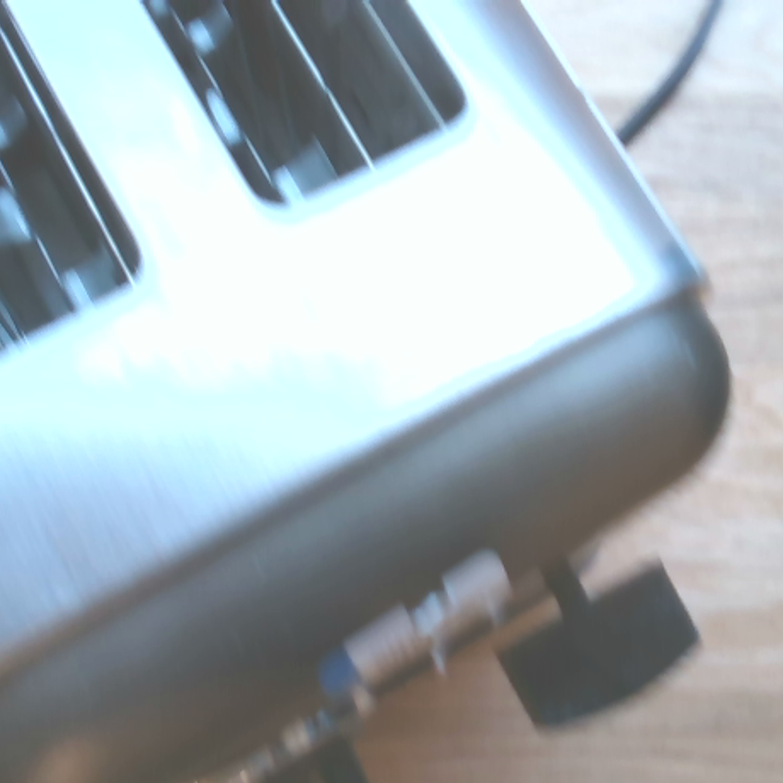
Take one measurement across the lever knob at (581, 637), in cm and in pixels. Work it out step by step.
Real span ≈ 3.5 cm
Endpoints: (507, 675), (675, 591)
Span in pixels = √((675 - 507)² + (675 - 591)²) = 188 px
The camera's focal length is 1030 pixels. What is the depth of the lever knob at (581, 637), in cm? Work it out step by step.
Distance = focal length · real span / span in pixels = 1030 · 3.5 / 188 = 19.2 cm
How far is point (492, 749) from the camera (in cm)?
30.1
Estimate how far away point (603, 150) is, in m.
0.163
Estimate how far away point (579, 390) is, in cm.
14.9
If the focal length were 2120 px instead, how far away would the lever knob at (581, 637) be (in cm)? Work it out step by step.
Distance = focal length · real span / span in pixels = 2120 · 3.5 / 188 = 39.5 cm
